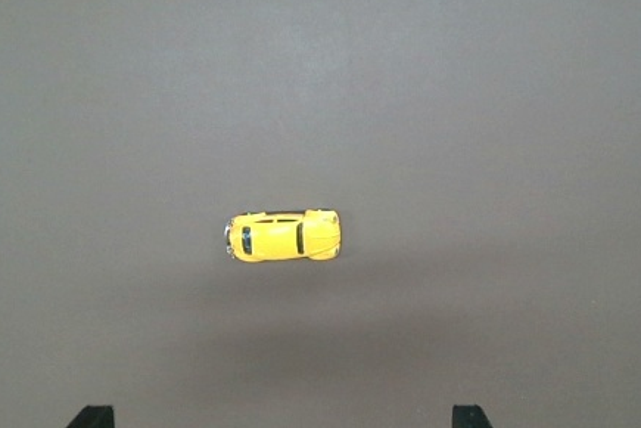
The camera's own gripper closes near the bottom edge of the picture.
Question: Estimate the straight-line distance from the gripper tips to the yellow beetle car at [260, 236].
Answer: The gap is 366 mm.

